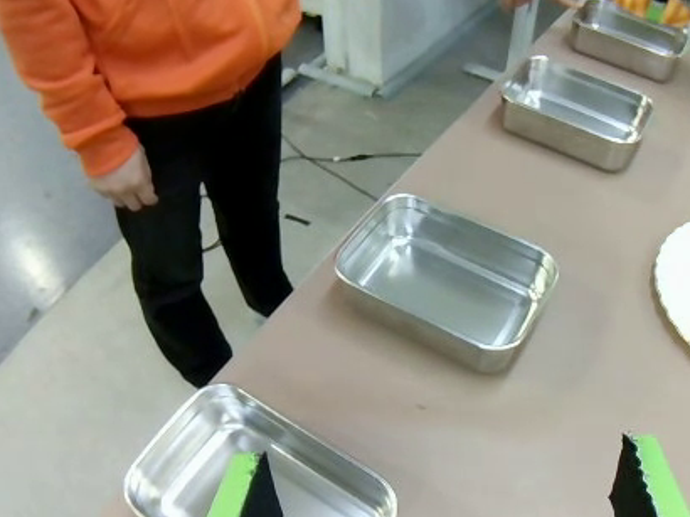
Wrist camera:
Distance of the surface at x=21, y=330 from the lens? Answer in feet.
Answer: around 5.5 feet
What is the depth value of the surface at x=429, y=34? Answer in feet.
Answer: around 7.7 feet
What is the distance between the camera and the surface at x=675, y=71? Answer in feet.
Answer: around 2.8 feet
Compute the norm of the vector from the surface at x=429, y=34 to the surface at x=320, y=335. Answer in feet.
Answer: around 6.8 feet
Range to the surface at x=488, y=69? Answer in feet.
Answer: around 7.7 feet
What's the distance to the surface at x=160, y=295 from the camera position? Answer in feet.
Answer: around 3.9 feet
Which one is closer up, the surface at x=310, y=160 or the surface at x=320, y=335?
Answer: the surface at x=320, y=335
